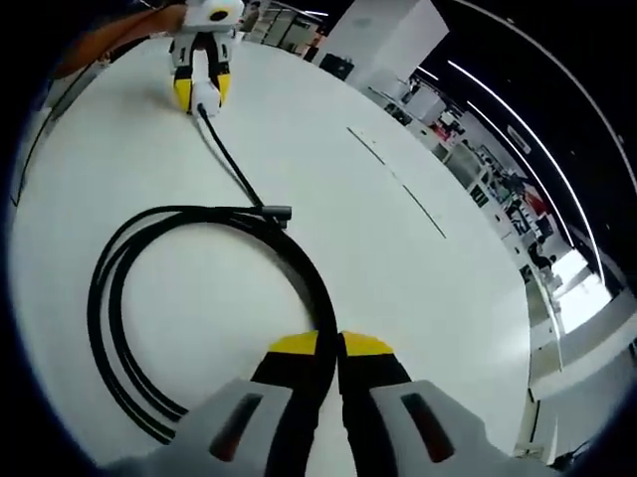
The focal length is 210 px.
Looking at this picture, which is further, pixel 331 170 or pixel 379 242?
pixel 331 170

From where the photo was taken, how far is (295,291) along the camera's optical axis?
14.1 centimetres

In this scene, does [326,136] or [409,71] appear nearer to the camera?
[326,136]

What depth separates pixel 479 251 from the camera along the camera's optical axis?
0.40 metres

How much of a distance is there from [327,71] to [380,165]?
111.11 inches

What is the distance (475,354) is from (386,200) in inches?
9.85

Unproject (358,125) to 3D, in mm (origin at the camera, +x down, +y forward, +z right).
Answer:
(-288, 460, 70)

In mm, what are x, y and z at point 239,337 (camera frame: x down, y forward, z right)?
(55, 105, -53)

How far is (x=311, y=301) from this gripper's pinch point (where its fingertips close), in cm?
3.2

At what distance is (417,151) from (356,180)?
51.6cm

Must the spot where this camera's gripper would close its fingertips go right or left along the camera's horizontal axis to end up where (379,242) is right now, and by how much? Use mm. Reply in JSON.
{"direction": "right", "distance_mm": 41}

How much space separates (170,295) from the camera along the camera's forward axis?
0.10 m

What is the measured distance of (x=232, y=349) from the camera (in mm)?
99

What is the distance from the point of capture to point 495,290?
344mm

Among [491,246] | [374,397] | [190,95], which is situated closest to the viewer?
[374,397]

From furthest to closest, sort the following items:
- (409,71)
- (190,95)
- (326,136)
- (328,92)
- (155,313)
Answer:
(409,71) → (328,92) → (326,136) → (190,95) → (155,313)

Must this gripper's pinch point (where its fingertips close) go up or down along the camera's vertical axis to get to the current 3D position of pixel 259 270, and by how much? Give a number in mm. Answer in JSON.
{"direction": "up", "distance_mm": 36}

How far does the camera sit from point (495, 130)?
163.01 inches

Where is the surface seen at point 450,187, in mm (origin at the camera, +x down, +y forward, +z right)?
(-180, 595, 394)

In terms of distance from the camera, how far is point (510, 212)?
4.48 m

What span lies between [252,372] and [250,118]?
299 mm

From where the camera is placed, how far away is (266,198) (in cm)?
17.7

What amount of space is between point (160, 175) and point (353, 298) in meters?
0.20

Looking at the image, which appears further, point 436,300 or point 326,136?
point 326,136

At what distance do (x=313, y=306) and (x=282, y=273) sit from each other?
32 mm

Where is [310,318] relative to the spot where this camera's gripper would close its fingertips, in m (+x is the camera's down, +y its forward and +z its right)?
(-0.004, 0.007, -0.025)

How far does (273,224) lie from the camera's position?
155 millimetres
